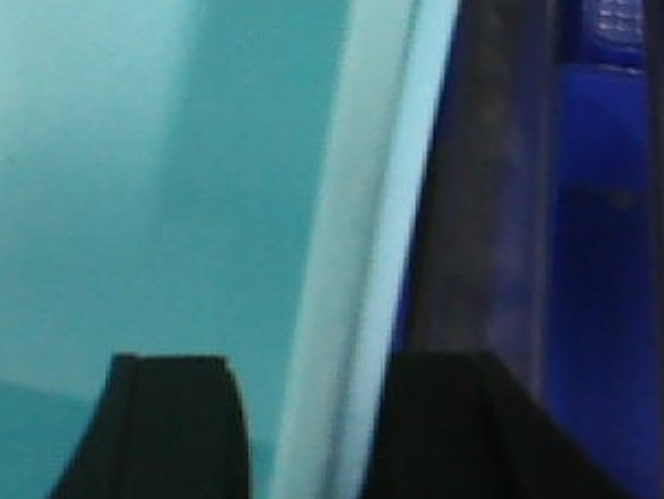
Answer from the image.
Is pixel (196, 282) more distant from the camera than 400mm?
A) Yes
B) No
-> B
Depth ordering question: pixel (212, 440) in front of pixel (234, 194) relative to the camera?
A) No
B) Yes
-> B
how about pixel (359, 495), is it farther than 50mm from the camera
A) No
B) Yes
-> B
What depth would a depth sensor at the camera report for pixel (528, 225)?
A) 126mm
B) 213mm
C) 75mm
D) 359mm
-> D
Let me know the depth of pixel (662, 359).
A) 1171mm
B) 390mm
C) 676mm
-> B
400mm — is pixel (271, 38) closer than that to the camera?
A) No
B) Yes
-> B
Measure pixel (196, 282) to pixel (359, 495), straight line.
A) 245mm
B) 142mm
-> B
